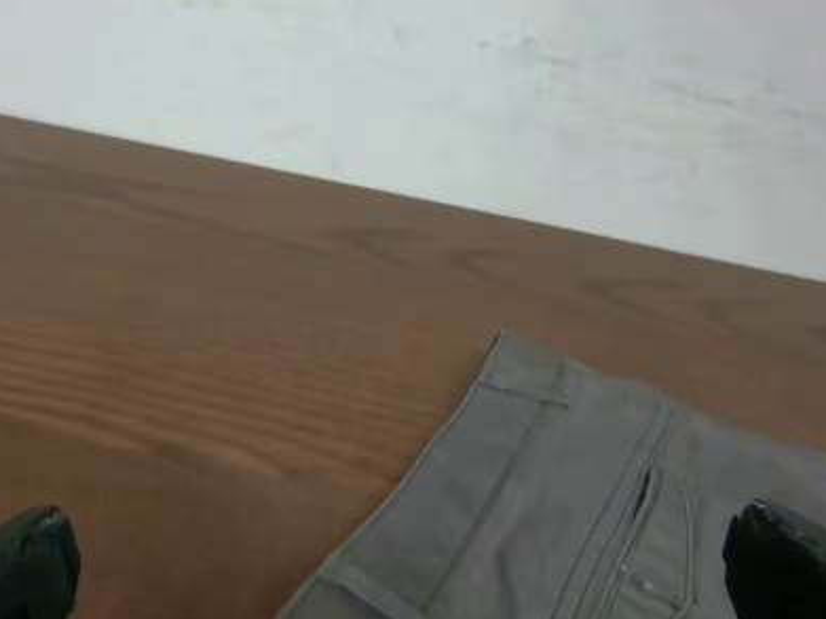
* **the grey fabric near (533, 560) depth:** 30.6 cm
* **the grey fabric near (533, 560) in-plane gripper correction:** right: 5.8 cm, down: 16.9 cm
